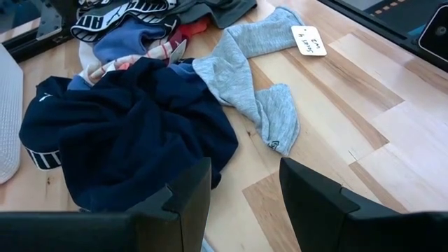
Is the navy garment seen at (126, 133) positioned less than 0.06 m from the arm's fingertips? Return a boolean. false
